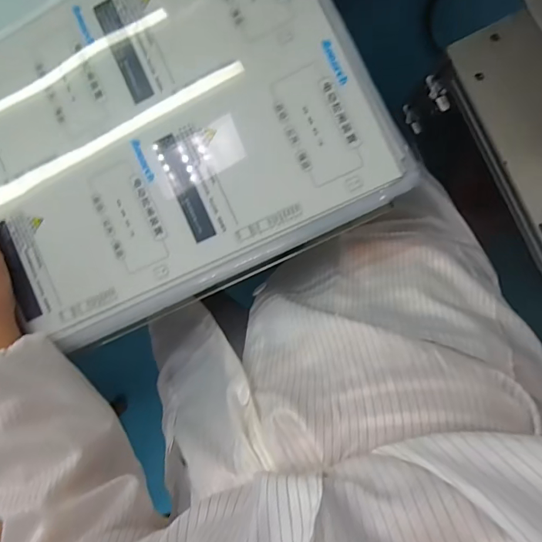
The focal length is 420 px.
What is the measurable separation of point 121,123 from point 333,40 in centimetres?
19.4

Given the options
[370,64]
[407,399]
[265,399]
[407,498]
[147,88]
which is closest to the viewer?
[407,498]

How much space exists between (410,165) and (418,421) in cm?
19.0

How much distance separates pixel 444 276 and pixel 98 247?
1.040 ft

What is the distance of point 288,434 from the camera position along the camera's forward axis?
28.7 centimetres

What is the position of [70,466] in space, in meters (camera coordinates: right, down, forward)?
(-0.162, 0.156, 0.338)

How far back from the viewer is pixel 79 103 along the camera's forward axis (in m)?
0.359

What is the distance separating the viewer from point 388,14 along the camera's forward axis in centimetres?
81.8

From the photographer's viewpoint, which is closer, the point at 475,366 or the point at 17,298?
the point at 475,366

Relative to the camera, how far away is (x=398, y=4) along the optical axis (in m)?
0.805

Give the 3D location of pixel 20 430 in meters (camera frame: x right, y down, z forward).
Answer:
(-0.206, 0.130, 0.340)

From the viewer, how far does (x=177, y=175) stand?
35.5 centimetres

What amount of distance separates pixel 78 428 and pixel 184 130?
270 millimetres

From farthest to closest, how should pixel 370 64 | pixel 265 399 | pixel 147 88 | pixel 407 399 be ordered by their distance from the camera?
pixel 370 64, pixel 147 88, pixel 265 399, pixel 407 399

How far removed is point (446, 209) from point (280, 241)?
0.230 m

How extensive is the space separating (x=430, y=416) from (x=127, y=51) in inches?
14.48

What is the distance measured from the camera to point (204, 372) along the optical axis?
441 millimetres

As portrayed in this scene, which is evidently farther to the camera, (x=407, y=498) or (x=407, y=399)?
(x=407, y=399)

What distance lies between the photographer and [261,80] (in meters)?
0.340

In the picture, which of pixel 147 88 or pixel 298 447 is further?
pixel 147 88

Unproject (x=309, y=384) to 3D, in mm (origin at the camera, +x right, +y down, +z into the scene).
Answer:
(26, 80, 313)

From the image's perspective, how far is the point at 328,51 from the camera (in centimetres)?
33.5

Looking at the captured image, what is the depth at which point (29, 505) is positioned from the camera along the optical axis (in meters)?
0.321
